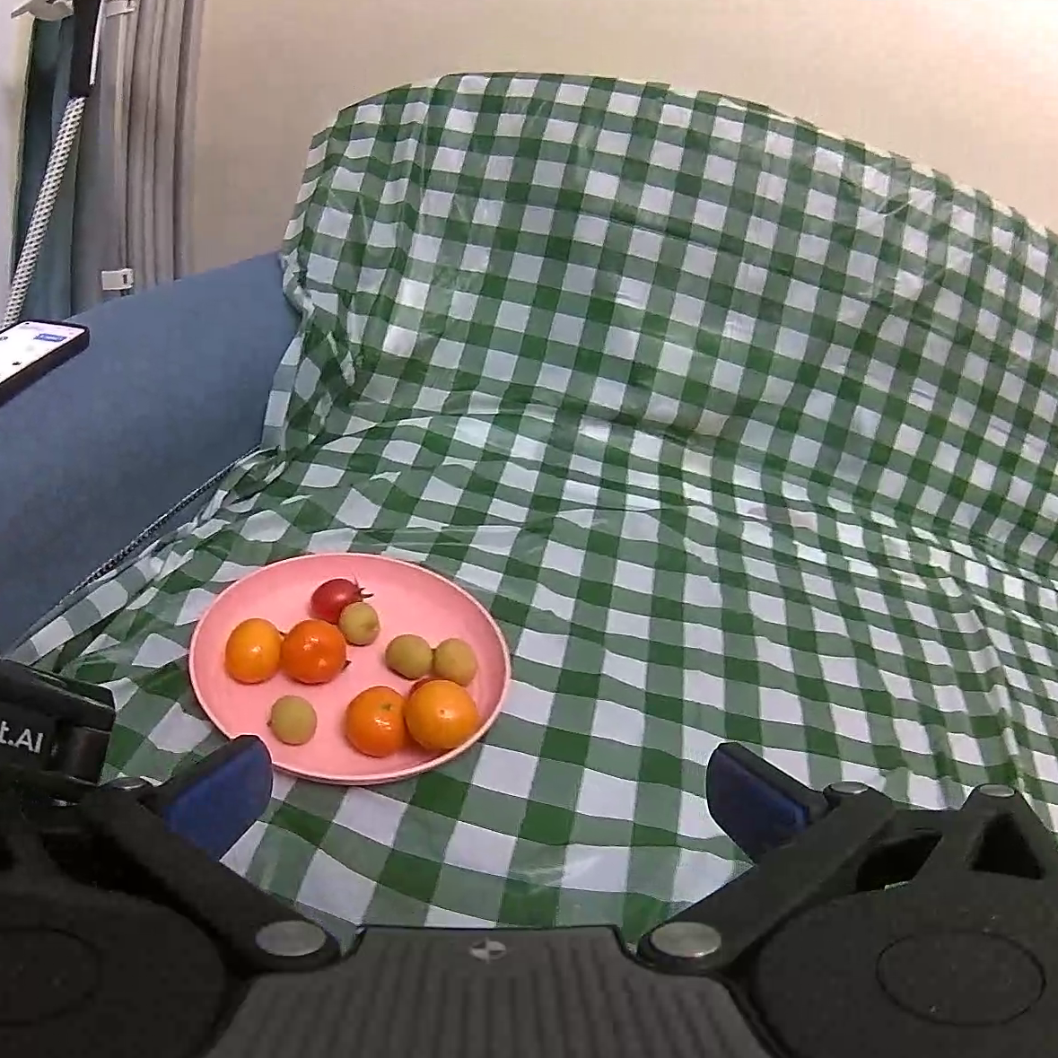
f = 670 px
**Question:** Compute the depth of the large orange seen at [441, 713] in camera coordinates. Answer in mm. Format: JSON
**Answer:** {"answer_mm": 359}

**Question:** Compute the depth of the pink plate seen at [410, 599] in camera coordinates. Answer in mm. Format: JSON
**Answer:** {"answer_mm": 482}

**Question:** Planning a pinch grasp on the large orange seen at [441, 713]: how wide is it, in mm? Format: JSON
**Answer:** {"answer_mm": 38}

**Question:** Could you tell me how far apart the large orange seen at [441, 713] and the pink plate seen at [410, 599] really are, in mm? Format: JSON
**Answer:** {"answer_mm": 140}

